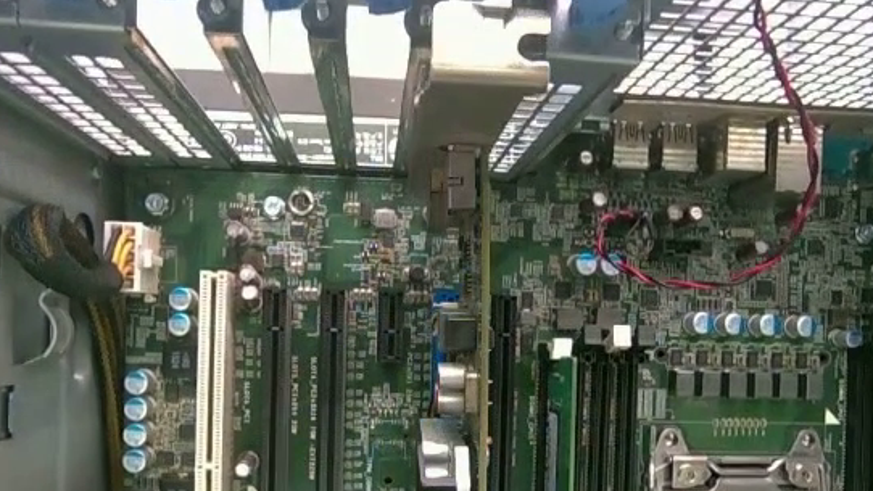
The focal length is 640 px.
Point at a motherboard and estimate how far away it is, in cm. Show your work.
Pixel: (669, 420)
Opposite edges: (126, 373), (845, 394)
Span in pixels = sqrt((845 - 126)^2 + (394 - 373)^2) = 719 px
True span ≈ 27.1 cm
Depth = focal length * true span / span in pixels = 640 * 27.1 / 719 = 24.1 cm
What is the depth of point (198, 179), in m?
0.229
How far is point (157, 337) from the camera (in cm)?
22.7
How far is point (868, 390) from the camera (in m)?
0.245
